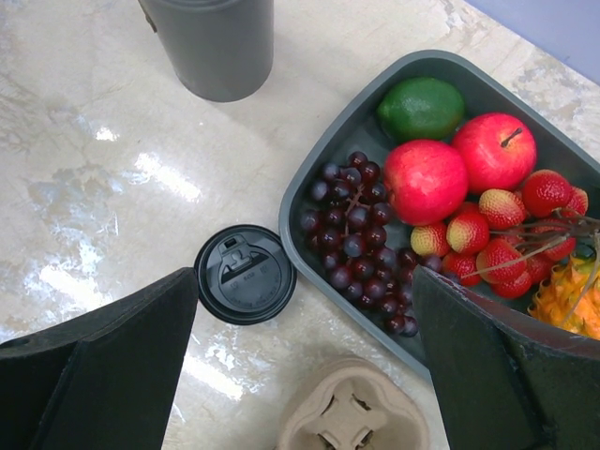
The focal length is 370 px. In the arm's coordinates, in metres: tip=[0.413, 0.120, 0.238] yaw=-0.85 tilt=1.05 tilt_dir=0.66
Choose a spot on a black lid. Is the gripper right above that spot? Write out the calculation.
Black lid: pixel (247, 273)
Going straight down, the gripper lands at: (285, 286)
Gap right in the image ≈ -0.036 m
Gap up in the image ≈ 0.012 m
Image right, in the arm's axes = (cos(yaw), sin(yaw)) = (cos(-0.85), sin(-0.85)) = (0.660, -0.751)
Image up, in the arm's axes = (-sin(yaw), cos(yaw)) = (0.751, 0.660)
Move = gap right * image right + gap up * image up = -0.036 * (0.660, -0.751) + 0.012 * (0.751, 0.660) = (-0.015, 0.035) m
Target = tip + move = (0.413, 0.120) + (-0.015, 0.035) = (0.398, 0.155) m
Distance to move = sqrt((-0.015)^2 + 0.035^2) = 0.038 m
Lined up (within 0.02 m)? 0.038 >= 0.02, so no
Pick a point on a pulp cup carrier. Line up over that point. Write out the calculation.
Pulp cup carrier: pixel (352, 412)
Going straight down, the gripper lands at: (285, 286)
Gap right in the image ≈ 0.060 m
Gap up in the image ≈ -0.111 m
Image right, in the arm's axes = (cos(yaw), sin(yaw)) = (cos(-0.85), sin(-0.85)) = (0.660, -0.751)
Image up, in the arm's axes = (-sin(yaw), cos(yaw)) = (0.751, 0.660)
Move = gap right * image right + gap up * image up = 0.060 * (0.660, -0.751) + (-0.111) * (0.751, 0.660) = (-0.044, -0.118) m
Target = tip + move = (0.413, 0.120) + (-0.044, -0.118) = (0.369, 0.002) m
Distance to move = sqrt((-0.044)^2 + (-0.118)^2) = 0.126 m
Lined up before the move (within 0.02 m)? 0.126 >= 0.02, so no
